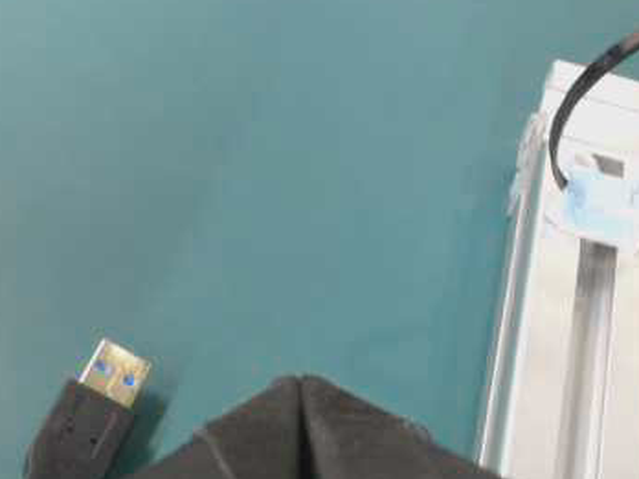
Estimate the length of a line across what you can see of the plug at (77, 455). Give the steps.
Actual size ≈ 1.6 cm
Edge pixels: (37, 433), (108, 472)
Size in the image = √((108 − 37)² + (472 − 433)²) = 81 px
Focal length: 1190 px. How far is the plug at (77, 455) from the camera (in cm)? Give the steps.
Depth = focal length × actual size / size in the image = 1190 × 1.6 / 81 = 23.5 cm
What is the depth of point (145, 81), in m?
0.309
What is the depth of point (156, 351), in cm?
26.0
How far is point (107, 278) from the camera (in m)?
0.270
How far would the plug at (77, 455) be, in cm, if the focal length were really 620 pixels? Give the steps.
Depth = focal length × actual size / size in the image = 620 × 1.6 / 81 = 12.2 cm
